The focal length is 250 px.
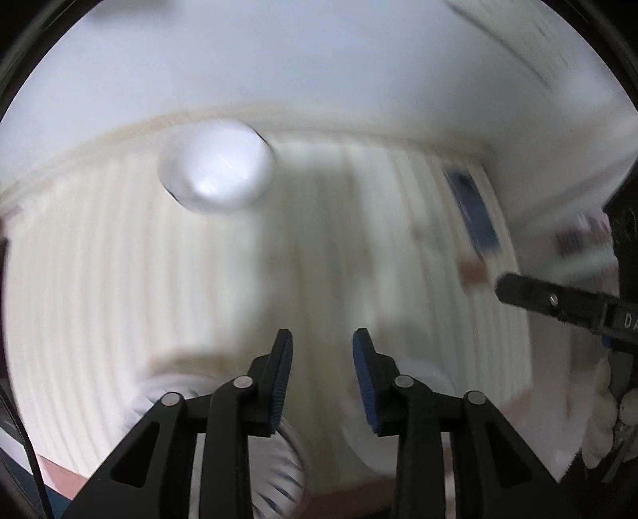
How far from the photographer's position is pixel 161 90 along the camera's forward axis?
18.3cm

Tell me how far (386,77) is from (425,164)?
17.6 centimetres

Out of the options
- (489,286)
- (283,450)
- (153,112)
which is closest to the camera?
(283,450)

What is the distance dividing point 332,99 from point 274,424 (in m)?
0.344

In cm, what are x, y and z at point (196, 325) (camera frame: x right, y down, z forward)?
(-12.9, 5.8, 22.5)

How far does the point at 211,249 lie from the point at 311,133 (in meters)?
0.213

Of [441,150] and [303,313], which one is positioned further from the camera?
[441,150]

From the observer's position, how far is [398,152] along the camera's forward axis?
1.160 feet

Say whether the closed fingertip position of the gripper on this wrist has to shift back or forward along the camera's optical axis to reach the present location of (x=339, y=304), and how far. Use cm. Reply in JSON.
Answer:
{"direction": "forward", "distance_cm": 13.7}

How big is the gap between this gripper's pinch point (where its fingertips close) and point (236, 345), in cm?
13.8

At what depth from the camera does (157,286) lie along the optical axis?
0.737ft

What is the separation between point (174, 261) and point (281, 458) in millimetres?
233

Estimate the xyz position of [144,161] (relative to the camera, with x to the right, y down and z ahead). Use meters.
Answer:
(-0.252, -0.153, 0.254)

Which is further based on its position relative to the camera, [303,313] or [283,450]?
[303,313]

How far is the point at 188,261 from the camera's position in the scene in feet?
0.788

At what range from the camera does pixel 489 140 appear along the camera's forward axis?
13.66 inches

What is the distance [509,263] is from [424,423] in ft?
1.519

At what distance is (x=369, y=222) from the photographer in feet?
0.998

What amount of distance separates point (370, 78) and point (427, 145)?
0.184 m

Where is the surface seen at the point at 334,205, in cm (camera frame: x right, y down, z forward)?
(1.8, -7.9, 29.9)

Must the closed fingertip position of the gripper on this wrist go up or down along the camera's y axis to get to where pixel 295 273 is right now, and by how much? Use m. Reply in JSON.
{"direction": "up", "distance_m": 0.030}

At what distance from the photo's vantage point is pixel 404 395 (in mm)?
65

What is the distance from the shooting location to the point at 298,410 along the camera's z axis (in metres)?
0.225

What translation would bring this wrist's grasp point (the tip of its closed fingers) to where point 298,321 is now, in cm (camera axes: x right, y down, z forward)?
(-2.2, 2.0, 12.2)

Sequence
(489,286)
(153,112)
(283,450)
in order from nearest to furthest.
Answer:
(283,450) < (153,112) < (489,286)

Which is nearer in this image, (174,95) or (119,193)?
(174,95)

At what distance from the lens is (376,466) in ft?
0.725
